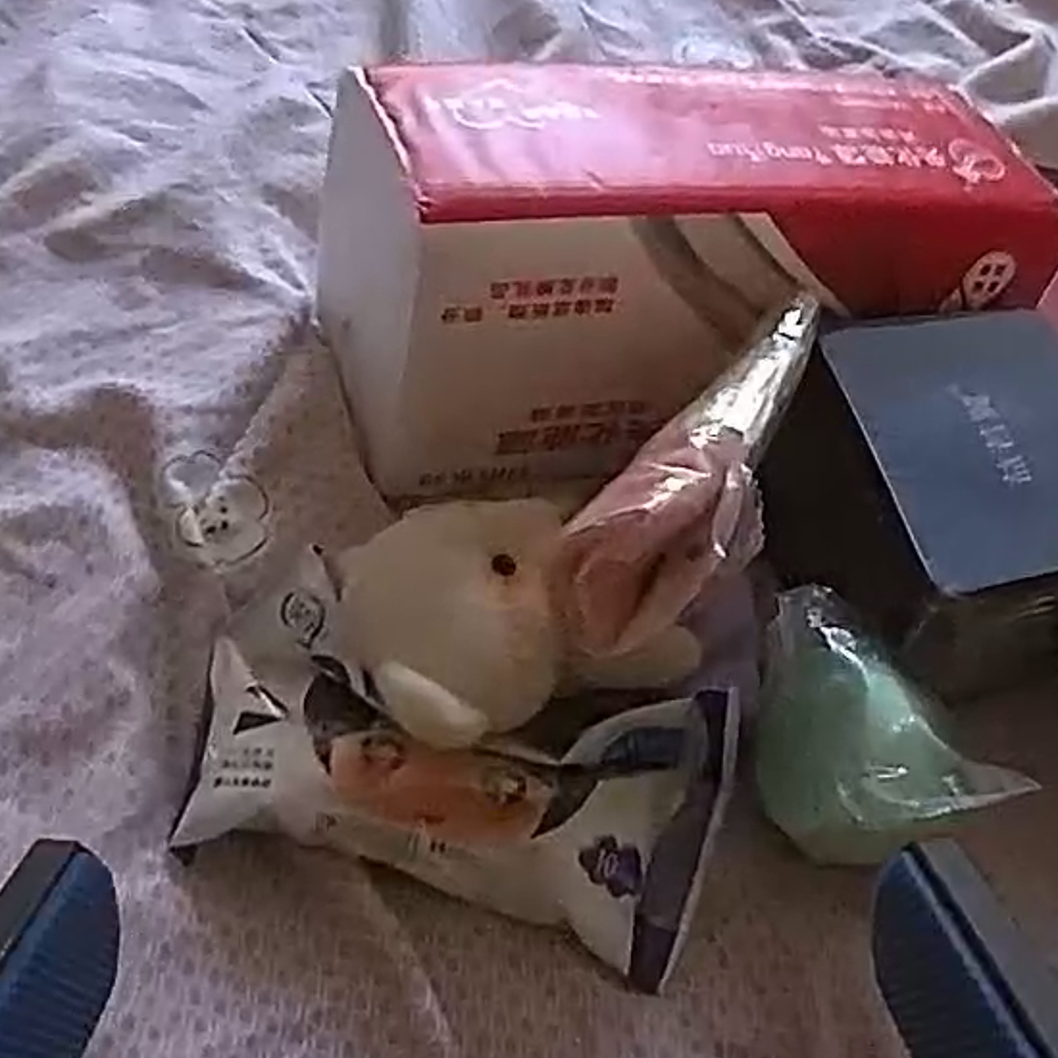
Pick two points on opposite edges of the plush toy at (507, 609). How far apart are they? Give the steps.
Actual size ≈ 4.5 cm
Opposite edges: (475, 500), (537, 712)
Size in pixels = √((537 - 475)² + (712 - 500)²) = 221 px
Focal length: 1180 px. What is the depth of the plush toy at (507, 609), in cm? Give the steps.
Depth = focal length · actual size / size in pixels = 1180 · 4.5 / 221 = 24.0 cm
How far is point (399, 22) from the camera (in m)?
0.399
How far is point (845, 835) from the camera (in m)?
0.221
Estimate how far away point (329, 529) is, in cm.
27.0
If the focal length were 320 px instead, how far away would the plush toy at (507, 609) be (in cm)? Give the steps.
Depth = focal length · actual size / size in pixels = 320 · 4.5 / 221 = 6.5 cm
